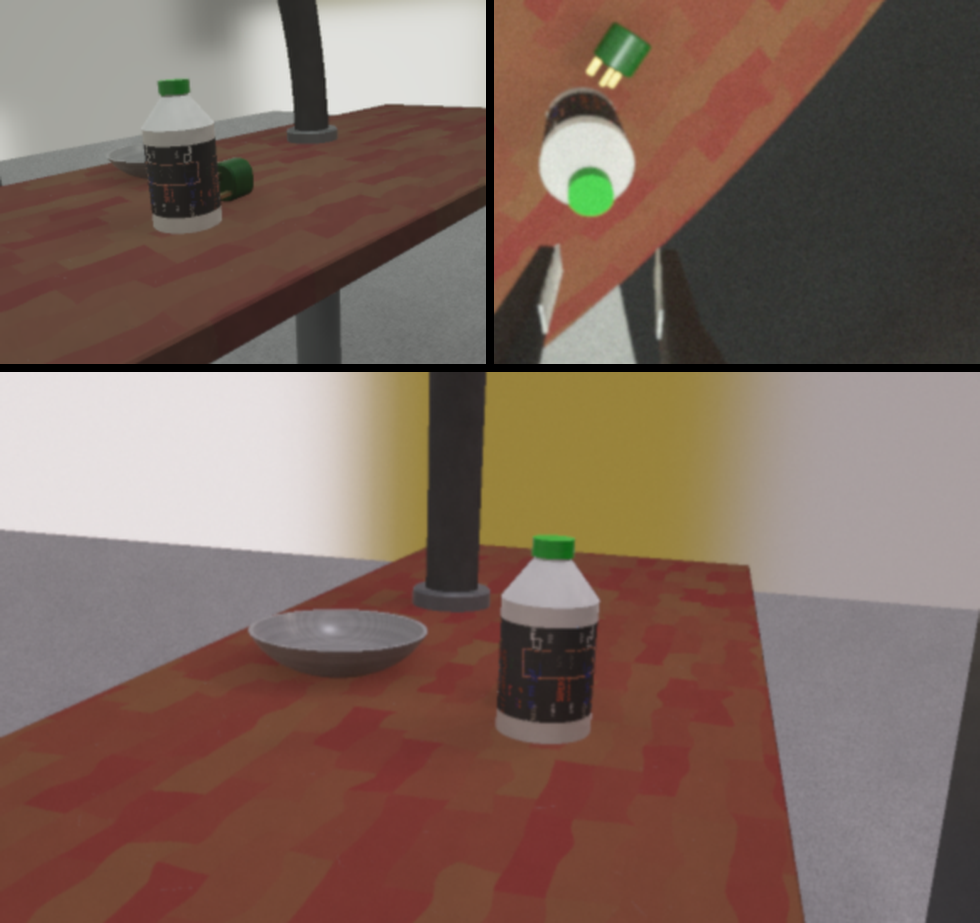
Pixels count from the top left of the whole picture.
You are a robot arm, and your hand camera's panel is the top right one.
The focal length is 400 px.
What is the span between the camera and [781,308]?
0.708 m

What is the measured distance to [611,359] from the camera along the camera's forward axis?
1.519 metres

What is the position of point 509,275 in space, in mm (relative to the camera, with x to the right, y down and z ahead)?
(-252, 118, 395)

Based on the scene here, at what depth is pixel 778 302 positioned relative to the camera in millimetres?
722

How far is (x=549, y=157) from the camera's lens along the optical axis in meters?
0.248

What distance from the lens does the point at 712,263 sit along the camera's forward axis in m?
0.890

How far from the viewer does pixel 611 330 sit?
1.430m

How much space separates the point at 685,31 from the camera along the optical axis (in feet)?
1.133

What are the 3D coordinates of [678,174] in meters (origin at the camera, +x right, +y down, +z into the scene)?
(-0.061, -0.008, 0.414)

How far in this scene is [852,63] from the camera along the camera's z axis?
37.22 inches

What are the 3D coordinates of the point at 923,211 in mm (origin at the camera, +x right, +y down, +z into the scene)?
(320, 59, 630)

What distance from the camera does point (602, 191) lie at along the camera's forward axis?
0.237 meters
